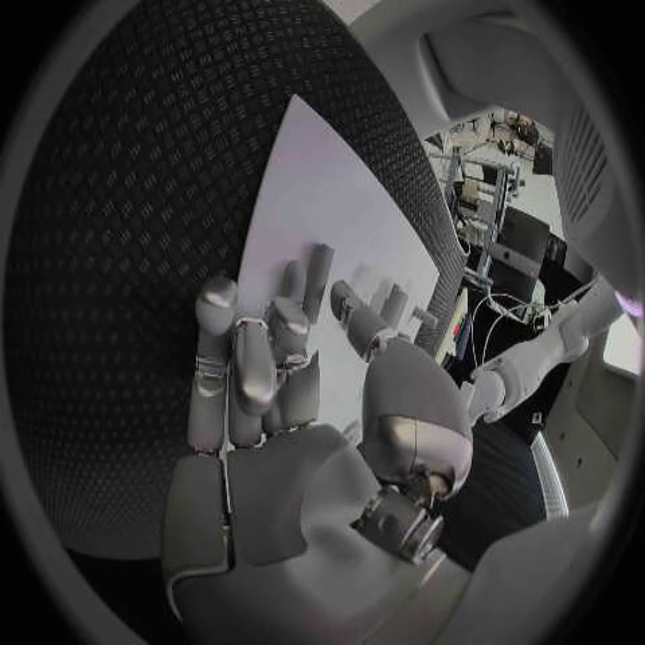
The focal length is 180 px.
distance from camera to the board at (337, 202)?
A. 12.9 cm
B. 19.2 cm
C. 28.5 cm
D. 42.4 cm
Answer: A.
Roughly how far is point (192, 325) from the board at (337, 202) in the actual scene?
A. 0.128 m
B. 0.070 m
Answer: A.
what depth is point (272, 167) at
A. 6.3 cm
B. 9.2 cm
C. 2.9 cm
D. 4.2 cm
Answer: B.
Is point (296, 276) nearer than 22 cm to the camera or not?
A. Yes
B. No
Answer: A.
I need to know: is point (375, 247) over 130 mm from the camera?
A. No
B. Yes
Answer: B.
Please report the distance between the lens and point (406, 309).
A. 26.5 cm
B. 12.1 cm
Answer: A.
